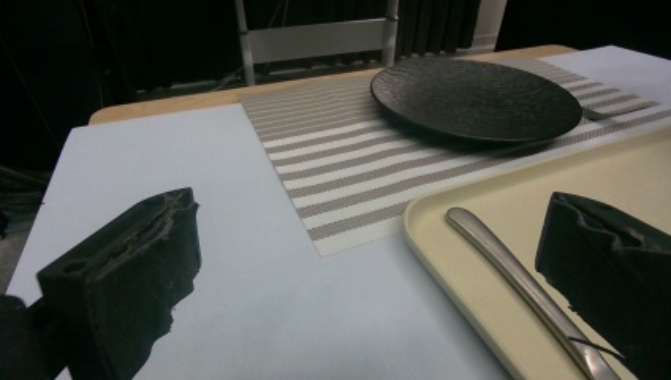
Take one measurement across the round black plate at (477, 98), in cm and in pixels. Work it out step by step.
True size ~ 20.1 cm
Edge pixels: (371, 88), (582, 115)
Size in pixels = sqrt((582 - 371)**2 + (115 - 88)**2) = 213 px
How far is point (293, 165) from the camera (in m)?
0.290
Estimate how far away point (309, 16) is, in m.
1.869
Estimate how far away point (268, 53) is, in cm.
165.7
